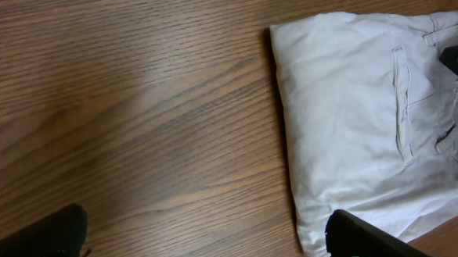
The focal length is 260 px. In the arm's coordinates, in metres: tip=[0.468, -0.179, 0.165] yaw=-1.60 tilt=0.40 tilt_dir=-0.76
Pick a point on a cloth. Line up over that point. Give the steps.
Cloth: pixel (368, 87)
Where the gripper would land: (162, 135)
Offset right in the image ≈ 0.254 m
Offset up in the image ≈ 0.051 m
Image right, in the arm's axes = (cos(yaw), sin(yaw)) = (cos(-1.60), sin(-1.60)) = (-0.029, -1.000)
Image up, in the arm's axes = (-sin(yaw), cos(yaw)) = (1.000, -0.029)
Move = offset right * image right + offset up * image up = 0.254 * (-0.029, -1.000) + 0.051 * (1.000, -0.029) = (0.044, -0.255) m
Target = tip + move = (0.468, -0.179) + (0.044, -0.255) = (0.512, -0.434) m
Length of the move = sqrt(0.044^2 + (-0.255)^2) = 0.259 m
Lined up before moving (within 0.02 m)? 0.259 >= 0.02, so no
